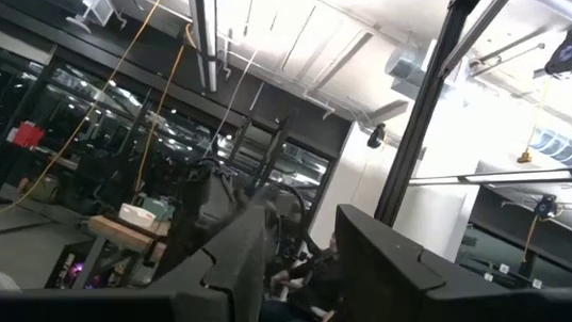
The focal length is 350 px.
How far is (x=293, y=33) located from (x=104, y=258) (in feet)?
9.467

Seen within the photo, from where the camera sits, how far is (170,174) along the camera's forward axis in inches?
181.95

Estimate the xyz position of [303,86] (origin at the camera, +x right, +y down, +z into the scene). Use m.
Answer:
(0.233, -1.037, 4.845)

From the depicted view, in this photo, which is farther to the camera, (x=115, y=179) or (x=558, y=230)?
(x=558, y=230)

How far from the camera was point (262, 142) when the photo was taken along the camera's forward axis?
16.255ft

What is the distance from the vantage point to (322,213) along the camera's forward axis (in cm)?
484.9

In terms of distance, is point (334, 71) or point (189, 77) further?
point (189, 77)

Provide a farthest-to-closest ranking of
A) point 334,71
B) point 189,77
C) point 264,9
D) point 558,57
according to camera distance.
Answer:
point 189,77
point 334,71
point 264,9
point 558,57

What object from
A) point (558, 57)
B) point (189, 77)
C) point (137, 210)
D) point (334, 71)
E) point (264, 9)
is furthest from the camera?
point (189, 77)

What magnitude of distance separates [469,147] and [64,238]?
439.2cm

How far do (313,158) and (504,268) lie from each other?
10.279 ft

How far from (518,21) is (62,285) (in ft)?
12.001

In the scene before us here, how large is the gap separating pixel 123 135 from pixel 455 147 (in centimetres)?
407.5

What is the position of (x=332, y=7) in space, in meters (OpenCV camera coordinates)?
(0.418, -1.374, 3.103)

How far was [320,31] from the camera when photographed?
3546 millimetres

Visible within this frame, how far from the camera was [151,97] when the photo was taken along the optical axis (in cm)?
471.1

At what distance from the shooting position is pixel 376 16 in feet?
9.928

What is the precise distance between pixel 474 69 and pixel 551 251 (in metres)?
3.526

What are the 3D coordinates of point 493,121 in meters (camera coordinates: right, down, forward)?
(1.989, -0.384, 3.358)

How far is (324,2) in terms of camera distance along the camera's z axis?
3.095 metres

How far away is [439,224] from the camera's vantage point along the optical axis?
4.395 m

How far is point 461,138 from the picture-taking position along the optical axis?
3717mm

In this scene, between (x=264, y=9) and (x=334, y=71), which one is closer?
(x=264, y=9)
